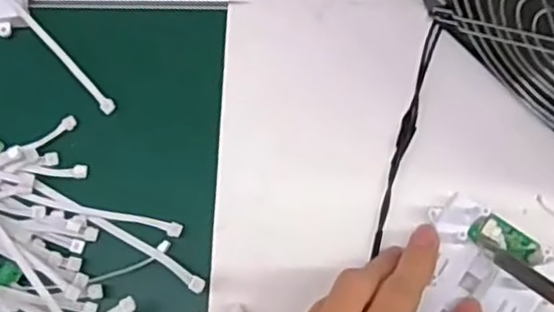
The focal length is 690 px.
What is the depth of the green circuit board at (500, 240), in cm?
32.4
